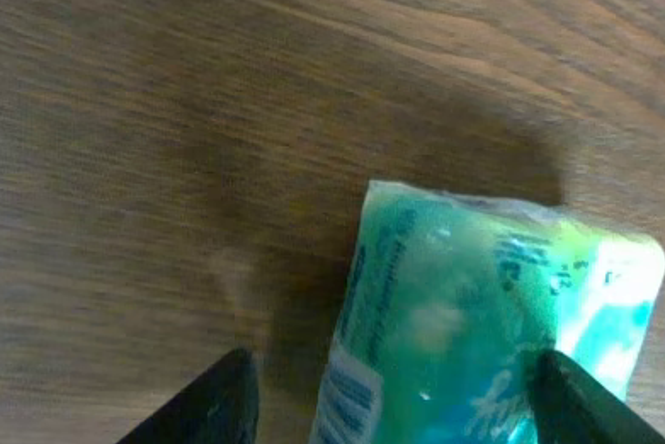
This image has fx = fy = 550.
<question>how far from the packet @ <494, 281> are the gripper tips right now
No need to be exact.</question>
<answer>3 cm</answer>
